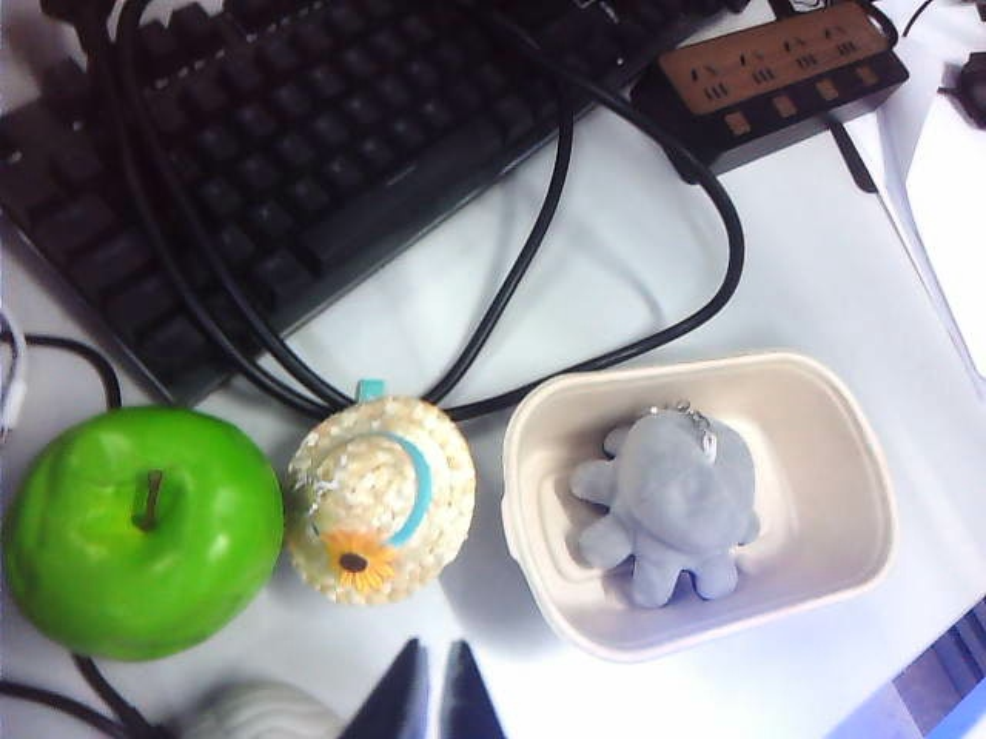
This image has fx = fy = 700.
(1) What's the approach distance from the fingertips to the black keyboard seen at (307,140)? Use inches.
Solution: Still 10 inches.
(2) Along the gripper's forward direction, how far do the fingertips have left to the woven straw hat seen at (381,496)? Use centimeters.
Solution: I'd say 12 centimeters.
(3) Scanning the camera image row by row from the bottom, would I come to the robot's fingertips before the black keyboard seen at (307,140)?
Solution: Yes.
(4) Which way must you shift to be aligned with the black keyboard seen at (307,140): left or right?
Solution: My answer: left.
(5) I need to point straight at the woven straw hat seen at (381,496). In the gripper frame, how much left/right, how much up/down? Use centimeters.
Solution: Aligning the claw with the woven straw hat seen at (381,496) in the tool frame takes 3 centimeters left and 7 centimeters down.
